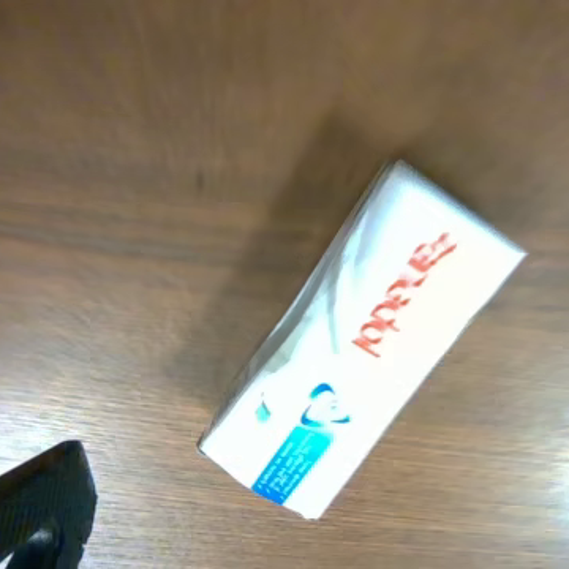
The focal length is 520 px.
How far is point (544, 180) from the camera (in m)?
0.183
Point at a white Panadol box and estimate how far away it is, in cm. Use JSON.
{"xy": [418, 261], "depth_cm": 16.0}
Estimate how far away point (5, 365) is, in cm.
20.3
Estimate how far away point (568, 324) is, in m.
0.197
